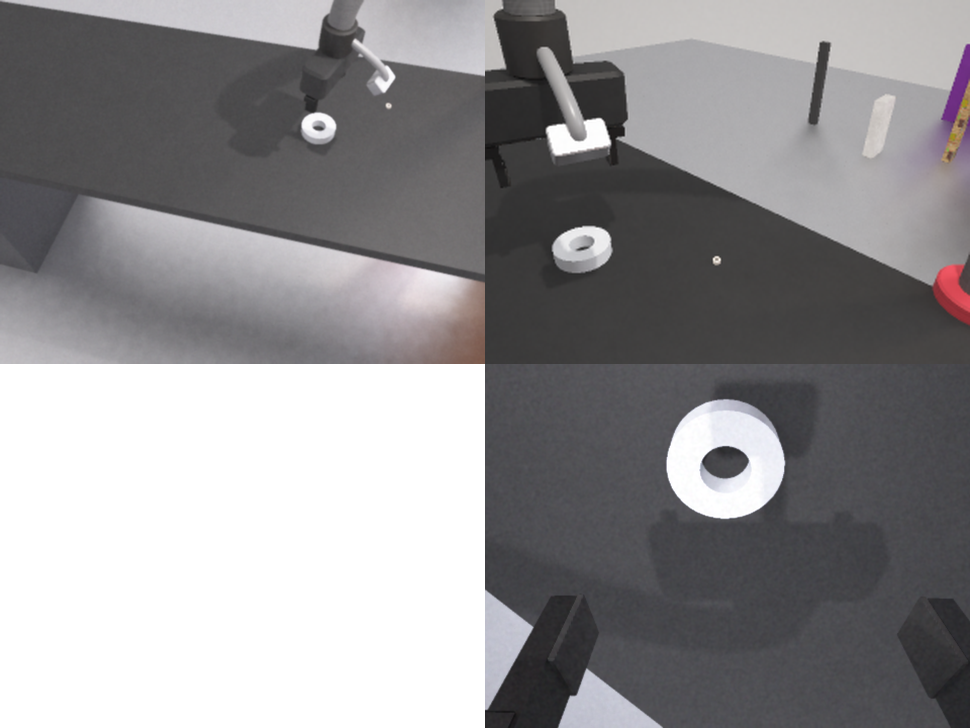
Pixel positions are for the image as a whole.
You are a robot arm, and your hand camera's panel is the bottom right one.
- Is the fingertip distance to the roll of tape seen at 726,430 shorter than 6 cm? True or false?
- false
